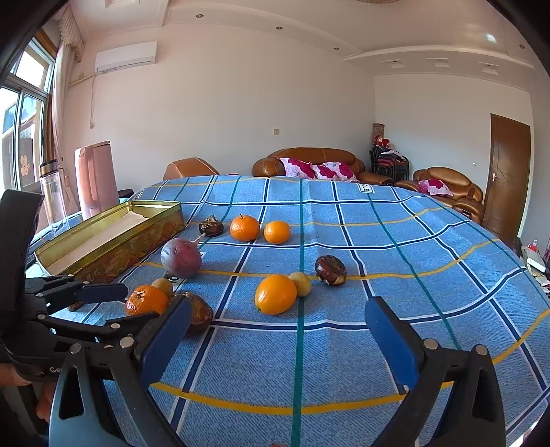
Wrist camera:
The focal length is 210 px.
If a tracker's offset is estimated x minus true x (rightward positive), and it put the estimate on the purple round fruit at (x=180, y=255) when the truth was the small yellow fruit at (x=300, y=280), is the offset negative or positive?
negative
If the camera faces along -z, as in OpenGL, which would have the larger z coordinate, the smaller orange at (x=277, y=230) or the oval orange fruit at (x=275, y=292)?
the oval orange fruit
